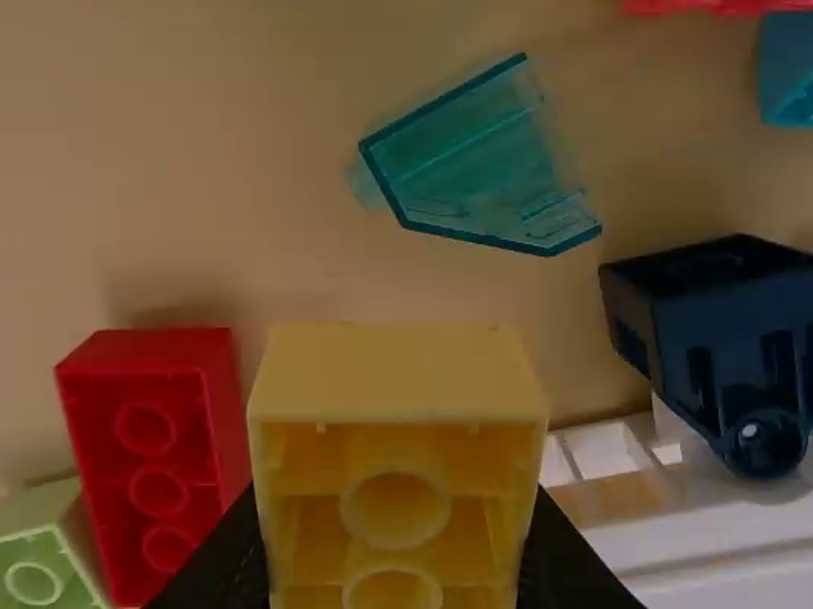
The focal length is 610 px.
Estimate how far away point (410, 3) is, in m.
0.118
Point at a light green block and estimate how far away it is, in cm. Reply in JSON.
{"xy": [30, 568], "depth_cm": 14.7}
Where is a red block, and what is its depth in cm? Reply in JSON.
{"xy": [156, 452], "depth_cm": 12.8}
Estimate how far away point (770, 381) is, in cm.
10.8
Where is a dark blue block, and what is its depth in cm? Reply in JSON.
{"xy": [728, 345], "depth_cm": 10.7}
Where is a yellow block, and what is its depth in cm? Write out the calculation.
Pixel: (396, 376)
Edge pixels: (254, 487), (538, 487)
Size in pixels = 538 - 254 = 284 px
True size ≈ 3.2 cm
Depth = focal length * true size / size in pixels = 610 * 3.2 / 284 = 6.9 cm
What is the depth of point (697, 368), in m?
0.110
